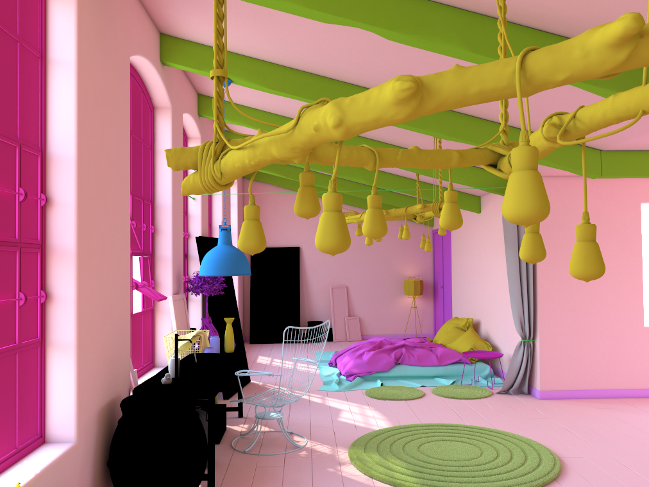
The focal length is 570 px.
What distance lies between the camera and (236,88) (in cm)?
702

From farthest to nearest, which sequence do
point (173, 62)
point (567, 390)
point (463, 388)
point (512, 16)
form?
point (463, 388) > point (567, 390) > point (173, 62) > point (512, 16)

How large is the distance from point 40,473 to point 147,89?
408 centimetres

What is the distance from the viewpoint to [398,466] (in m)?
4.91

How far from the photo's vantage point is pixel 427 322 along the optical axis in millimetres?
13451

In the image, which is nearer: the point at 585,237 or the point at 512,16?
the point at 585,237

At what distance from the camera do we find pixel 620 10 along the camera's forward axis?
131 inches

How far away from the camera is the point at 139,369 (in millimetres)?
5595

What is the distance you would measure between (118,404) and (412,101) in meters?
3.80

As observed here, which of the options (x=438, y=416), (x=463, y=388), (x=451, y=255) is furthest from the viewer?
(x=451, y=255)

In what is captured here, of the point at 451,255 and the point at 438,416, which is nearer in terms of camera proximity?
the point at 438,416

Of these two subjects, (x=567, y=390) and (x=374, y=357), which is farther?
(x=374, y=357)

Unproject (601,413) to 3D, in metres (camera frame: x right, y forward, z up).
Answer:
(3.27, 6.70, -2.01)

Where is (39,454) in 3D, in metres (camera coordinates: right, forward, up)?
(-1.66, 3.30, -1.23)

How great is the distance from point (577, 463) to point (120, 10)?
17.8ft

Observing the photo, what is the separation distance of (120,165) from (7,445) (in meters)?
2.17

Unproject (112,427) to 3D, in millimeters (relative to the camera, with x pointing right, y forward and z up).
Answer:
(-1560, 4170, -1350)

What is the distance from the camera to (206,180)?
6.93ft

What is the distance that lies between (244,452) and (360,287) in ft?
27.0

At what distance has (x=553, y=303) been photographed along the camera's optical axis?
7.47 m

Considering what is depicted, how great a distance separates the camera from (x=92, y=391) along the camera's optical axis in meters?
3.78

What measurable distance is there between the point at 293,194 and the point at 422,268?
354 cm

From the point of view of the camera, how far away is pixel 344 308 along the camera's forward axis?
13.3 meters
